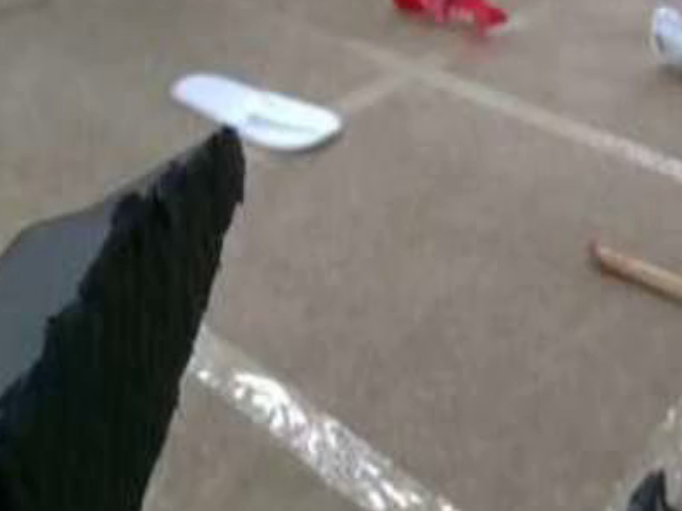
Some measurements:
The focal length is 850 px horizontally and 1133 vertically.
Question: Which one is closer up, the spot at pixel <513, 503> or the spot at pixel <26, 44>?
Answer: the spot at pixel <513, 503>

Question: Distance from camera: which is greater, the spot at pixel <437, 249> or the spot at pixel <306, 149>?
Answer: the spot at pixel <306, 149>

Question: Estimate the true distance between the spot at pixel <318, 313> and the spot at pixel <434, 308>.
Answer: 10.9cm

